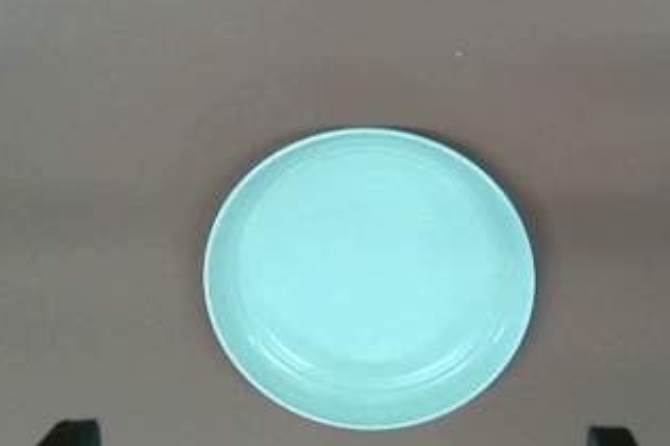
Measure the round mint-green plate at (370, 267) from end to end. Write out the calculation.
Actual size ~ 19.8 cm
Edge pixels: (205, 278), (534, 278)
Apparent size = 534 - 205 = 329 px
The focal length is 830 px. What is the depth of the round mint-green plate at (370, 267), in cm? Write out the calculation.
Depth = focal length * actual size / apparent size = 830 * 19.8 / 329 = 50.0 cm
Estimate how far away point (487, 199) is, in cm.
48.9
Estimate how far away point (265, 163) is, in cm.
47.4
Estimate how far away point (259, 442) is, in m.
0.558
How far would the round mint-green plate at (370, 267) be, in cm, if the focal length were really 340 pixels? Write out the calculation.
Depth = focal length * actual size / apparent size = 340 * 19.8 / 329 = 20.5 cm
